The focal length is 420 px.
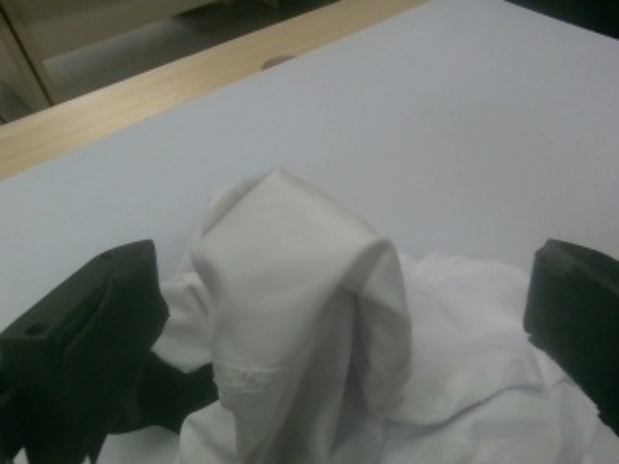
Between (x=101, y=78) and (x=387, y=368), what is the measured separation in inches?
66.02

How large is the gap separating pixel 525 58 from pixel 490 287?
30.0 cm

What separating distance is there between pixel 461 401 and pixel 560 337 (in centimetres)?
6.3

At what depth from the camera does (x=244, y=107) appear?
322mm

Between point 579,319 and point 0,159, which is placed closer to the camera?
point 579,319

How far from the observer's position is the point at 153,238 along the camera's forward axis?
0.238 m

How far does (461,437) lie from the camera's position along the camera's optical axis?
12.9 cm

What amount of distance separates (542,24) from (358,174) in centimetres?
29.9

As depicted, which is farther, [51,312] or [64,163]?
[64,163]

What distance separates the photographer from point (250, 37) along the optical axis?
1.431ft

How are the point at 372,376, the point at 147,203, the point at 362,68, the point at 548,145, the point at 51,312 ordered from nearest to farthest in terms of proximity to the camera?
the point at 51,312
the point at 372,376
the point at 147,203
the point at 548,145
the point at 362,68

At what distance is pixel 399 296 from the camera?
0.288 ft

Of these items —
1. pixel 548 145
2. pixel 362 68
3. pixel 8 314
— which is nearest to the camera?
pixel 8 314

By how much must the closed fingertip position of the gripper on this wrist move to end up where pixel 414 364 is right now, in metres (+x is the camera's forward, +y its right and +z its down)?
(0.031, 0.029, 0.038)

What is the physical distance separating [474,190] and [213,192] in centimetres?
16.5

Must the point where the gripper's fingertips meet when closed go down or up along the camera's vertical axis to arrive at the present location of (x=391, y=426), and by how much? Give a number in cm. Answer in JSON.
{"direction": "down", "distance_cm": 5.3}

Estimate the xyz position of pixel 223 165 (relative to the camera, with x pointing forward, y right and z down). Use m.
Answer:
(0.279, -0.058, -0.045)

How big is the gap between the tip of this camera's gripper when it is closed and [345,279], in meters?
0.035

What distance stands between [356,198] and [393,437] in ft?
0.516

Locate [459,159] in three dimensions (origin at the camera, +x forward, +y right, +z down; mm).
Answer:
(287, 102, -49)

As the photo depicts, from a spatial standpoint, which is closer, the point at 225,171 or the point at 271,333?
the point at 271,333

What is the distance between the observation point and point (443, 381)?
5.47 inches

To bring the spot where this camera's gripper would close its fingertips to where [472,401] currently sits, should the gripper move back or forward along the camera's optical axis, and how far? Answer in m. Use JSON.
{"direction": "forward", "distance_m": 0.023}

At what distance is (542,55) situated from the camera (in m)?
0.380

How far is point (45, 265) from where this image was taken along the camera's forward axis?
0.224 m

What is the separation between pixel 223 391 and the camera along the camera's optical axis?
0.086 meters

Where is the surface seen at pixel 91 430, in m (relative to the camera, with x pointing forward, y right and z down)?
(0.067, -0.036, 0.032)
